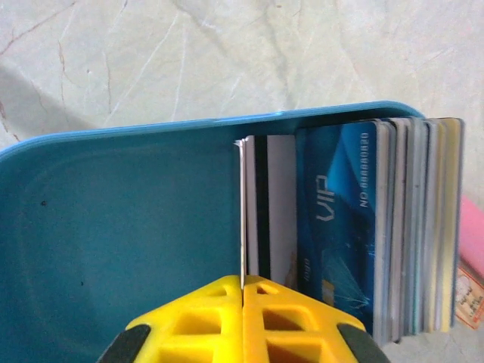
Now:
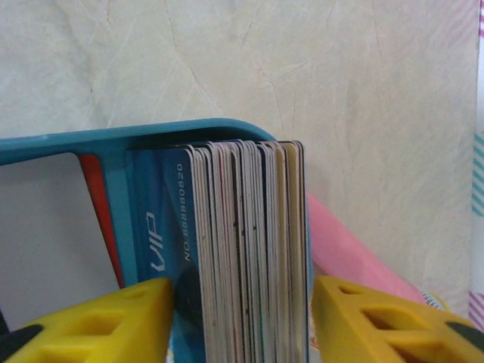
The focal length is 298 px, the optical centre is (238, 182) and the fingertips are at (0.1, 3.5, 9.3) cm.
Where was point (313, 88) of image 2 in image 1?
[451, 73]
